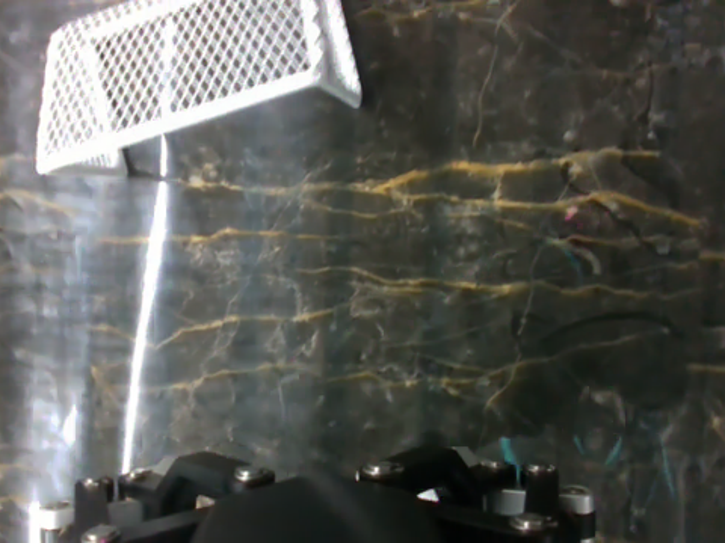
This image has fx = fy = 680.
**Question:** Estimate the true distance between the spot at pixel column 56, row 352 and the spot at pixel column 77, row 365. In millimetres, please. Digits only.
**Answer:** 12

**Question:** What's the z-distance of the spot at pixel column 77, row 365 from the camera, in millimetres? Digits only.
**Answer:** 309

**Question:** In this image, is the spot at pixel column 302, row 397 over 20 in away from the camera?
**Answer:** no

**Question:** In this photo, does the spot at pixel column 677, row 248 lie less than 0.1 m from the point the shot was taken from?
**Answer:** no

